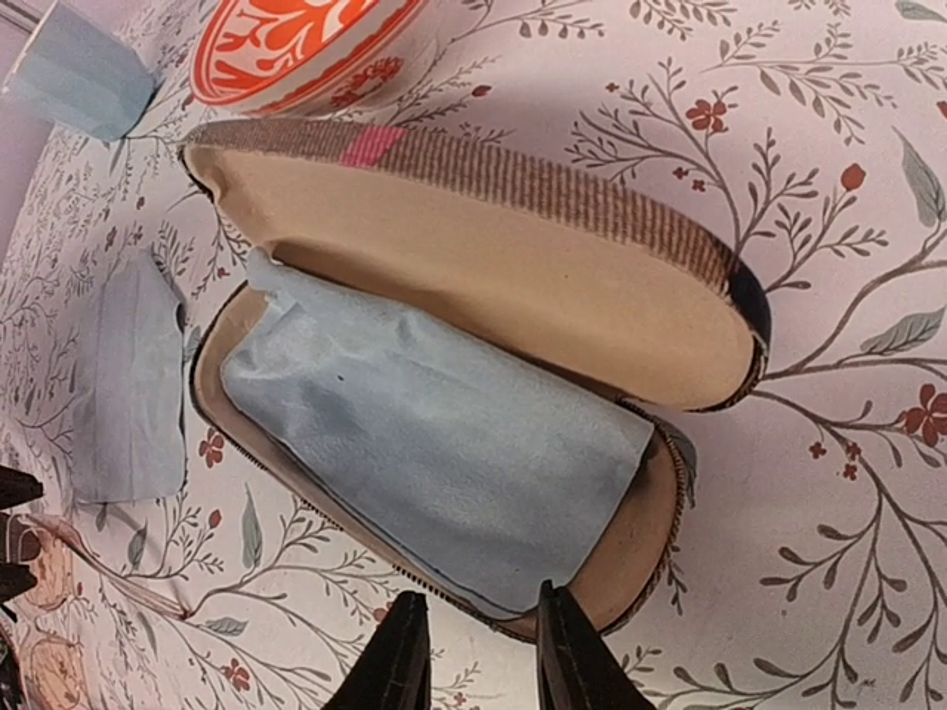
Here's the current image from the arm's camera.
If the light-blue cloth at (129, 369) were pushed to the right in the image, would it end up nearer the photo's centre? yes
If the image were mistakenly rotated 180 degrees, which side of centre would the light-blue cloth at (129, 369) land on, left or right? right
